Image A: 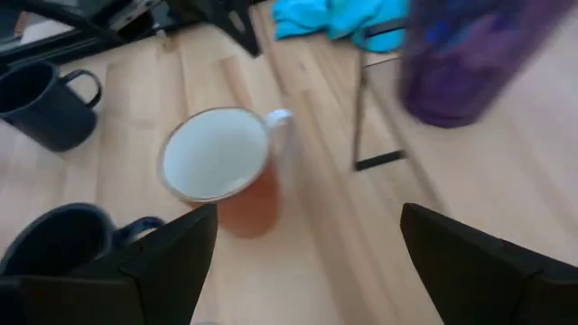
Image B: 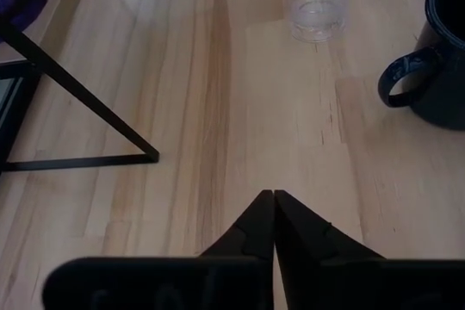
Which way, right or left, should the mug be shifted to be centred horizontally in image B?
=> left
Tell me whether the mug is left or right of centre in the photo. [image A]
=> left
